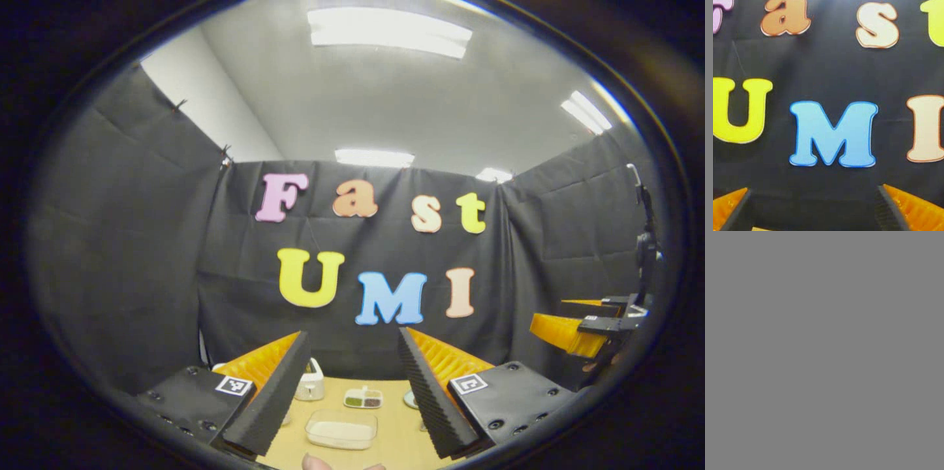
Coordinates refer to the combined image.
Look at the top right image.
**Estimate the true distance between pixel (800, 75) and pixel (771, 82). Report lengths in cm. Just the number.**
12.6

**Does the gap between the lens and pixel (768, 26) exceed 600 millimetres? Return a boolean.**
true

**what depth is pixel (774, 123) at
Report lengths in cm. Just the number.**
100.4

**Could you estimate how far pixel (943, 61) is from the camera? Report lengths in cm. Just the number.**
99.1

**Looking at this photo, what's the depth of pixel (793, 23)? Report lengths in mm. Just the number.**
1023

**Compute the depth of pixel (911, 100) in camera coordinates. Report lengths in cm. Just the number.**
98.2

